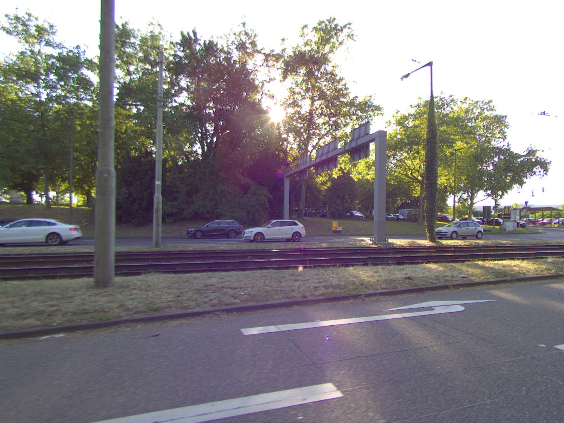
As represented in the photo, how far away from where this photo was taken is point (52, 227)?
60.7 feet

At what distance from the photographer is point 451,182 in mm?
46249

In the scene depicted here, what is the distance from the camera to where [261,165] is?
3949 cm

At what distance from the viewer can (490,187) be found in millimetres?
46817

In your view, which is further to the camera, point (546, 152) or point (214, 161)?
point (546, 152)

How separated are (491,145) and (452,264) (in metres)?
57.7

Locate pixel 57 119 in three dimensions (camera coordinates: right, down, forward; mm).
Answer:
(-20589, -8131, 32888)

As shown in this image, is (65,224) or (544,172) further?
(544,172)

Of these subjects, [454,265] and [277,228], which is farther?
[277,228]

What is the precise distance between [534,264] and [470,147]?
131 feet

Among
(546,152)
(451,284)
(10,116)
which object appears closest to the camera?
(451,284)

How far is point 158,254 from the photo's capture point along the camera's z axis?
11.8 metres

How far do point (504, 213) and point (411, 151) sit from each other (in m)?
21.8

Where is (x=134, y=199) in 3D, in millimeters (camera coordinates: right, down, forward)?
(-13176, -1044, 31738)

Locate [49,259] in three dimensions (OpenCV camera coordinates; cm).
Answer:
(-682, 136, 1049)

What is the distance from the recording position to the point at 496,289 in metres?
6.65

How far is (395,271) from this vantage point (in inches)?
295

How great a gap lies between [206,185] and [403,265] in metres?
30.8

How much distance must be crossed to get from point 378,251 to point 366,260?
372cm

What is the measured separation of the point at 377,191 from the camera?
716 inches

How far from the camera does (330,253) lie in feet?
38.4

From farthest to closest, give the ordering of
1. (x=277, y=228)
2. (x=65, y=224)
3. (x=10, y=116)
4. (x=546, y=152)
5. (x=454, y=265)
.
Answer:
(x=546, y=152) → (x=10, y=116) → (x=277, y=228) → (x=65, y=224) → (x=454, y=265)

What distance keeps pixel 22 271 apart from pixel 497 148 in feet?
211
